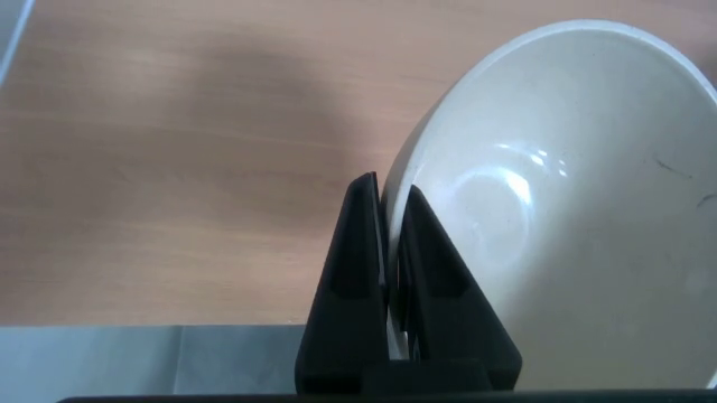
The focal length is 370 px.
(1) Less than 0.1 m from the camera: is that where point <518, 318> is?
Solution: No
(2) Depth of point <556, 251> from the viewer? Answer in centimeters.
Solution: That's 17.0 cm.
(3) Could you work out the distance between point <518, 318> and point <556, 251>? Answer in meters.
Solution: ~0.036 m
